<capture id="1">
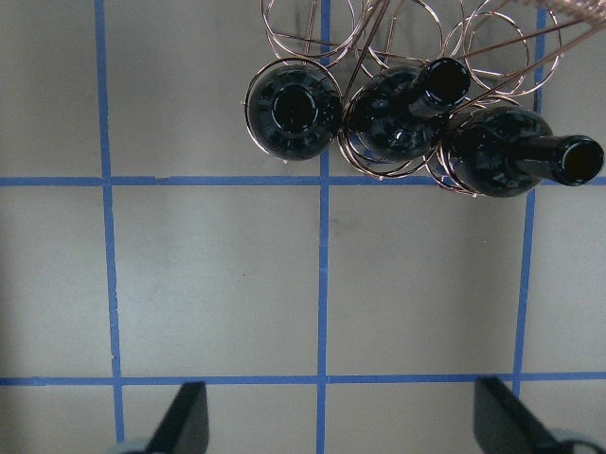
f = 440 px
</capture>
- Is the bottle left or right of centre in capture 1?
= right
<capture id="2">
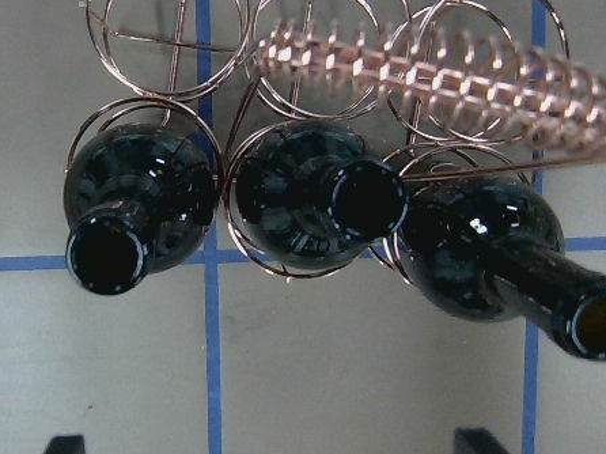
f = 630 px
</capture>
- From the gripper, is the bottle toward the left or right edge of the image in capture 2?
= left
